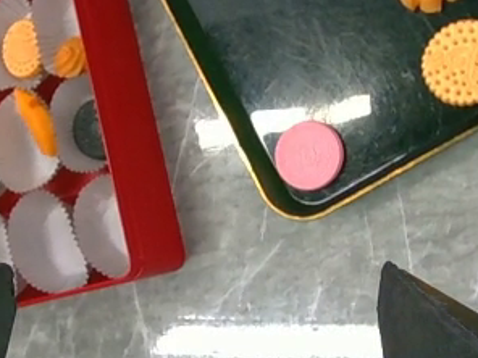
<question>In a left-right flipped copy of this picture, which side would the pink cookie near (310, 150) be on relative to the round orange cookie near (465, 62), right or left?</question>
<answer>Right.</answer>
<question>Taking image rows numbered from the top, is the row of the round orange cookie near (465, 62) minus the row of the pink cookie near (310, 150) negative or positive?</question>
<answer>Negative.</answer>
<question>If the photo were read like a map with north at the top, which of the round orange cookie near (465, 62) or the pink cookie near (310, 150) would be further south?</question>
<answer>The pink cookie.</answer>
<question>Poking the round orange cookie near (465, 62) so it moves toward the image's vertical centre line: right or left side?</question>
<answer>Right.</answer>
